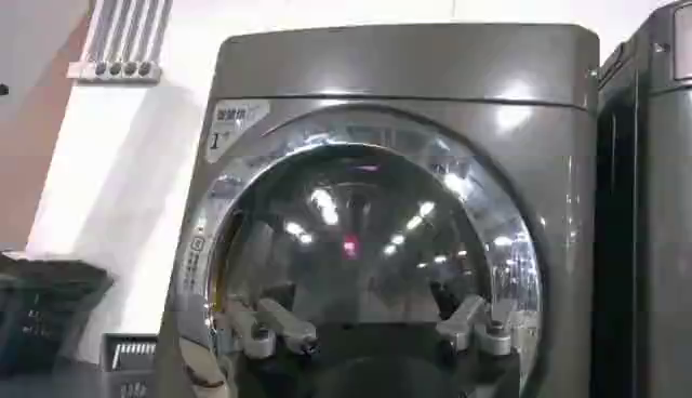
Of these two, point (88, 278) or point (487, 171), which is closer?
point (487, 171)

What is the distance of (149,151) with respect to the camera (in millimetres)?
1716

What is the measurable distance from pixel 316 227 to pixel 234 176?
0.16 meters

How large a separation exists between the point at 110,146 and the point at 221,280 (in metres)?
1.61

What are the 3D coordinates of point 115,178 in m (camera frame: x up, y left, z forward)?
(0.127, 1.166, 1.743)

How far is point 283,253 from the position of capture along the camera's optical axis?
0.60 metres

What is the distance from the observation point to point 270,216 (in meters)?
0.62

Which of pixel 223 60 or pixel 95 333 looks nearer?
pixel 223 60

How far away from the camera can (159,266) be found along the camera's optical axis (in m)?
1.62

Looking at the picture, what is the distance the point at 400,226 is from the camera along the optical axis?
566 millimetres

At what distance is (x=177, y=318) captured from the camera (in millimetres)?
559

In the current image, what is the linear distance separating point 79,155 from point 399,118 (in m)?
1.95

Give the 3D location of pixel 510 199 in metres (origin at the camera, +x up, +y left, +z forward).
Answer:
(0.007, -0.237, 0.513)

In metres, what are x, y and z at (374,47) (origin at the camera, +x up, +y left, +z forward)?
(0.281, -0.047, 0.629)

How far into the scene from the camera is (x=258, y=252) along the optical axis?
1.989 feet

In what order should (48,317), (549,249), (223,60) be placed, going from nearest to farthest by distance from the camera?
(549,249) < (223,60) < (48,317)

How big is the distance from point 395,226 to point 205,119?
1.402ft

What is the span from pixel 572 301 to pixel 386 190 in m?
0.31

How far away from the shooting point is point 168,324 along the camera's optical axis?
59.6 centimetres

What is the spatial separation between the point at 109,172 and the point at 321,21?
1.28 m

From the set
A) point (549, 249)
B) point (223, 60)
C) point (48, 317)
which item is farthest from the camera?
point (48, 317)

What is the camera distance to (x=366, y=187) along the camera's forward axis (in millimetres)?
591

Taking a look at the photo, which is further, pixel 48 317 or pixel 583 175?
pixel 48 317
